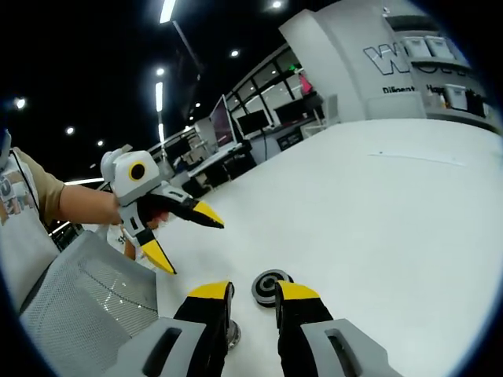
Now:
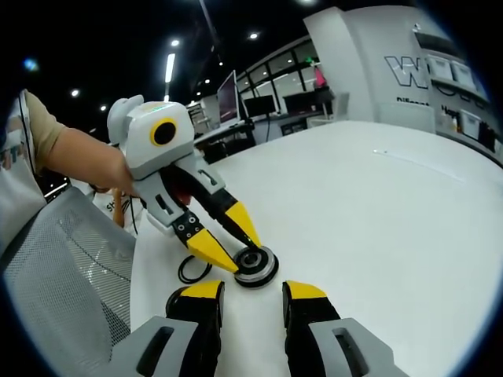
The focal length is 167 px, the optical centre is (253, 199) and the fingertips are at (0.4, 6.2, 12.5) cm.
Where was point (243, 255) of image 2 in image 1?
[261, 280]
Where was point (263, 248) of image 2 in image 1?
[278, 271]
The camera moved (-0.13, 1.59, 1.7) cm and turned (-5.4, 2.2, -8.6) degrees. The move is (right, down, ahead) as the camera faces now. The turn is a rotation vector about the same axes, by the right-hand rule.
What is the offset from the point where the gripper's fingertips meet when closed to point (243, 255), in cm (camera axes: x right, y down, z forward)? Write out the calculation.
Same point in image 1: (261, 280)
Lens distortion: small
Without the rotation = (261, 280) rotated by (5.4, -2.2, 8.6) degrees = (244, 261)
Shift in y = 261 - 255 = 6 px, too small to triangulate
Depth ≈ 15.0 cm
Right of the camera ≈ -0.9 cm
Down from the camera ≈ 5.3 cm
Offset = (right, down, depth) - fingertips = (-0.9, 5.3, 15.0) - (0.4, 6.2, 12.5) = (-1.3, -0.9, 2.5) cm
Between the fingers? no
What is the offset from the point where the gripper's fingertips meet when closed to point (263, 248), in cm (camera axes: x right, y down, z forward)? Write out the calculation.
Same point in image 1: (278, 271)
Lens distortion: small
Without the rotation = (278, 271) rotated by (5.4, -2.2, 8.6) degrees = (261, 255)
Shift in y = 255 - 248 = 7 px, too small to triangulate
Depth ≈ 15.2 cm
Right of the camera ≈ 1.0 cm
Down from the camera ≈ 4.6 cm
Offset = (right, down, depth) - fingertips = (1.0, 4.6, 15.2) - (0.4, 6.2, 12.5) = (0.6, -1.6, 2.7) cm
Between the fingers? no
